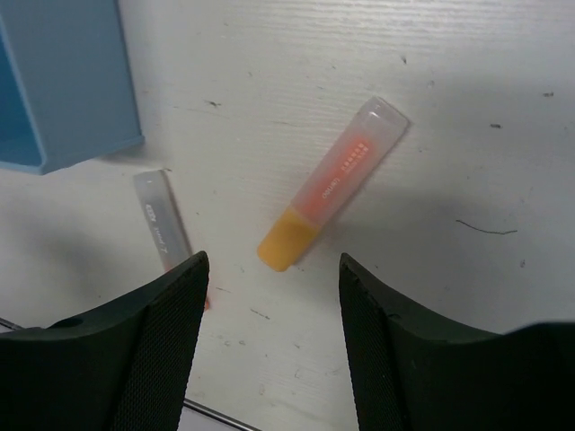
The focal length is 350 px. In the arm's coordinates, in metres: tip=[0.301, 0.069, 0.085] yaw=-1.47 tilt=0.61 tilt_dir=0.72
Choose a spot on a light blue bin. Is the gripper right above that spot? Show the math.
Light blue bin: pixel (68, 112)
Spot straight below the gripper: (314, 214)
Error right in the image ≈ -0.122 m
Error up in the image ≈ 0.054 m
Image right, in the arm's axes = (cos(yaw), sin(yaw)) = (cos(-1.47), sin(-1.47)) = (0.101, -0.995)
Image up, in the arm's axes = (-sin(yaw), cos(yaw)) = (0.995, 0.101)
Move = error right × image right + error up × image up = -0.122 × (0.101, -0.995) + 0.054 × (0.995, 0.101) = (0.041, 0.127) m
Goal = tip + move = (0.301, 0.069) + (0.041, 0.127) = (0.342, 0.196) m
Distance to move = √(0.041² + 0.127²) = 0.133 m
Lined up (within 0.02 m)? 0.133 ≥ 0.02, so no
